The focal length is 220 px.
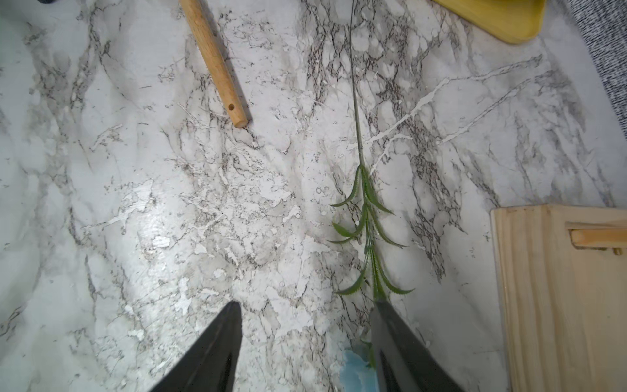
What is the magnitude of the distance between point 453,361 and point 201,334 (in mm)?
238

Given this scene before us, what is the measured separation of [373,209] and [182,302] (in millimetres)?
186

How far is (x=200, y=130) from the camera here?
0.209 meters

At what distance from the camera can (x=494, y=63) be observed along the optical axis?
27.3 cm

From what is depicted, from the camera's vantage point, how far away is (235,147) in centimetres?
21.1

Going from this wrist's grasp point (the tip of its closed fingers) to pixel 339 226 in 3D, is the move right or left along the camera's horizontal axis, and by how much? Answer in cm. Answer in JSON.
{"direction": "right", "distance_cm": 3.1}

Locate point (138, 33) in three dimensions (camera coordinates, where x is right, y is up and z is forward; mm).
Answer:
(-166, 145, 217)

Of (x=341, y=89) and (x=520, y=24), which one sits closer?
(x=341, y=89)

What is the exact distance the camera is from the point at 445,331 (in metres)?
0.208

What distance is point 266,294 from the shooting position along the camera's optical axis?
0.190m

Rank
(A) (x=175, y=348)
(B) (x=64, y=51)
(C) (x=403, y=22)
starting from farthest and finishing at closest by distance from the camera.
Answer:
(C) (x=403, y=22) > (B) (x=64, y=51) > (A) (x=175, y=348)

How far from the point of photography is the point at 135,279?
18.0cm

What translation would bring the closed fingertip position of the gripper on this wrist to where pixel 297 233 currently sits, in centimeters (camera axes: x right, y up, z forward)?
(-0.9, 1.4, 10.8)

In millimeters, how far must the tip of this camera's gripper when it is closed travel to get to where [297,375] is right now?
128

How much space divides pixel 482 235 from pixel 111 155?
1.206 feet

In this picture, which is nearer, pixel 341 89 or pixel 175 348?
pixel 175 348

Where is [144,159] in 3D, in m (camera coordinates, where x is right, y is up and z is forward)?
(-0.145, 0.026, 0.197)

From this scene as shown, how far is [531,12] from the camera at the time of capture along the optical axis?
28.1 centimetres

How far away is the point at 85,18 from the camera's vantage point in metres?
0.212

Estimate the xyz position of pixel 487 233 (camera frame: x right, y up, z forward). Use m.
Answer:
(0.193, -0.042, 0.233)

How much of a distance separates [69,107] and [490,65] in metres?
0.454

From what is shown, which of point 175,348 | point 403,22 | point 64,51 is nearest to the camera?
point 175,348

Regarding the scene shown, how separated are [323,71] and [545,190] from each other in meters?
0.288

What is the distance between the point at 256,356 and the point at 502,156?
32.2cm

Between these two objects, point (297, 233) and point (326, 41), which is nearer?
point (297, 233)

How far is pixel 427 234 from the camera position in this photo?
22.2cm

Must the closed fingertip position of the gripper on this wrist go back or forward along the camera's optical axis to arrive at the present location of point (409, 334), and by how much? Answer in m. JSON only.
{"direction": "back", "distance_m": 0.022}
